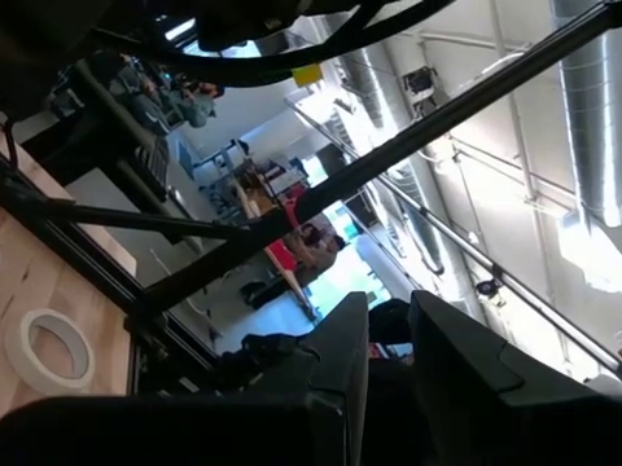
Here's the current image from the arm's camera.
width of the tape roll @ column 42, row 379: 96 mm
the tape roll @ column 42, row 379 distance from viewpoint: 414 mm
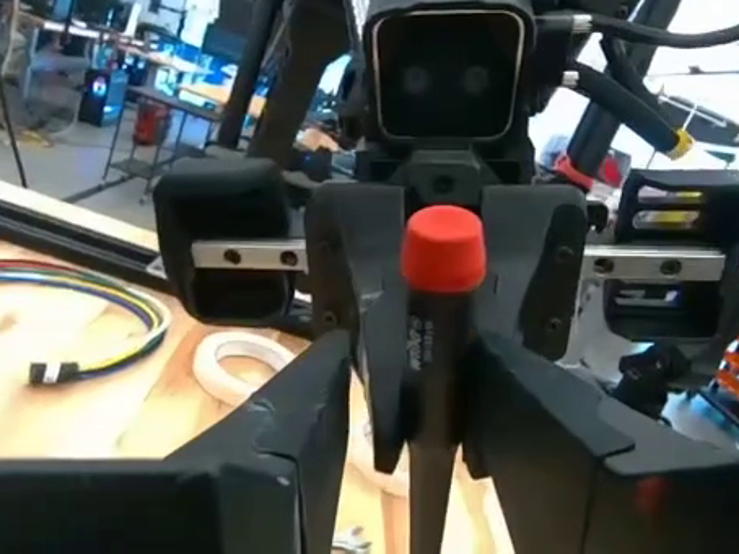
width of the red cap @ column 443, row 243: 14 mm
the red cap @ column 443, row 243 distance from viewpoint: 88 mm
